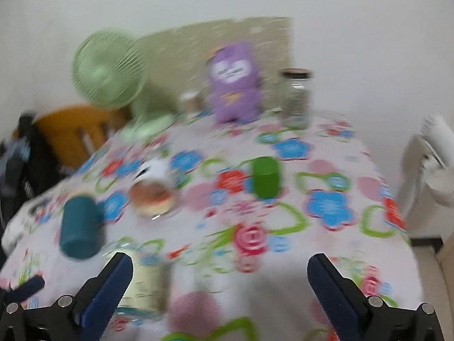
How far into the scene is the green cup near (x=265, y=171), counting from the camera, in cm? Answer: About 30.2 centimeters.
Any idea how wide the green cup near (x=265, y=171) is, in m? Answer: About 0.041 meters.
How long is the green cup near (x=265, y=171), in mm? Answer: About 66 millimeters.
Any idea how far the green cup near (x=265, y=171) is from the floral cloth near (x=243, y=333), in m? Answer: About 0.213 meters.
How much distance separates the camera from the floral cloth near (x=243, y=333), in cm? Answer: About 18.4 centimeters.
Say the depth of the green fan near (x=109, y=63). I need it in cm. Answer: About 39.3 centimeters.
